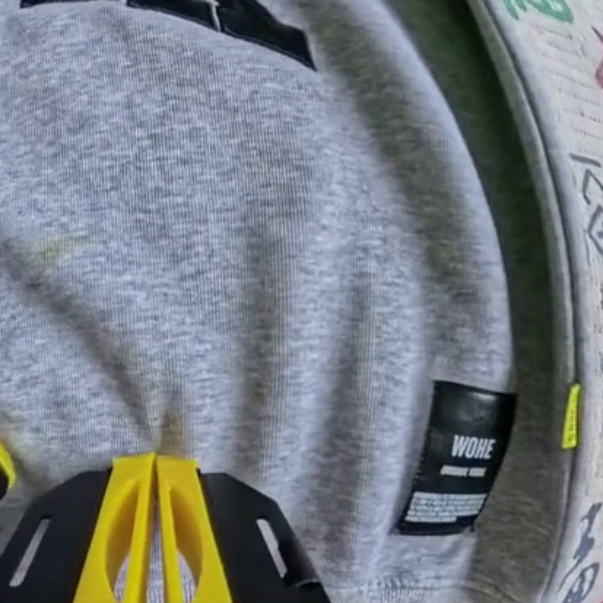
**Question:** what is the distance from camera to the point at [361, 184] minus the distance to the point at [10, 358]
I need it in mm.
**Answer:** 56mm.

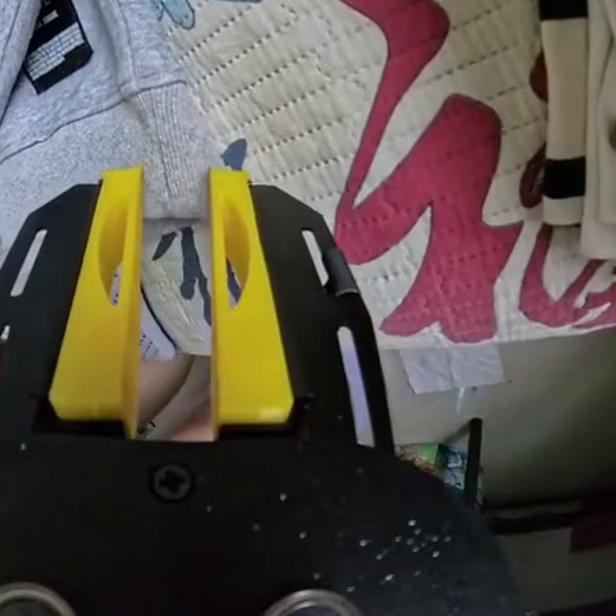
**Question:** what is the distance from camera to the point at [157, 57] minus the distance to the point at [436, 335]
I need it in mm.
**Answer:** -78mm.

